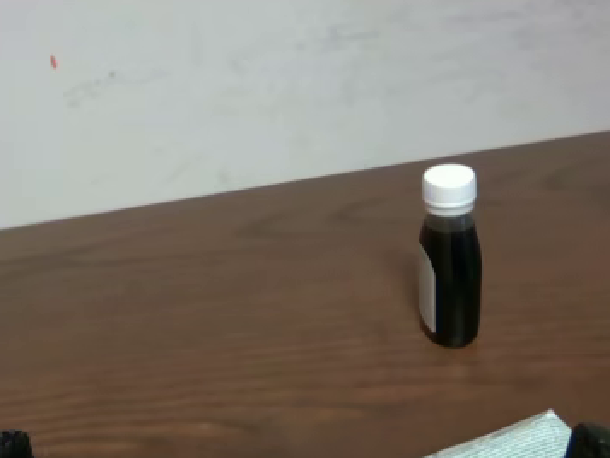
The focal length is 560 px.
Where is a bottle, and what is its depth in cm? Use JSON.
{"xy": [450, 264], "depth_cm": 32.9}
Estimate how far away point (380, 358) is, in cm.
36.1
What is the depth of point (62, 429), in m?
0.348
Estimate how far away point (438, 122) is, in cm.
58.9
